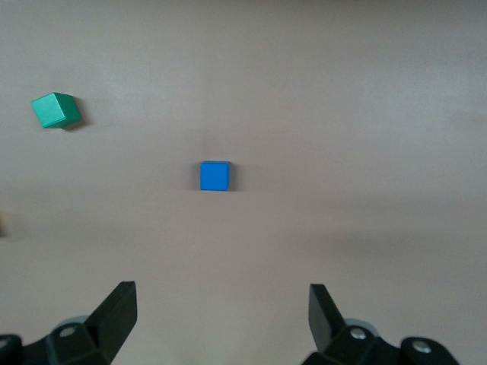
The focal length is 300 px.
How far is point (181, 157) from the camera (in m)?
0.573
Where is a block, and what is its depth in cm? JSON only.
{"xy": [56, 110], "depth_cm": 51.0}
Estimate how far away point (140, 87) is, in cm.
55.1
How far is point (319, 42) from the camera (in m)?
0.527
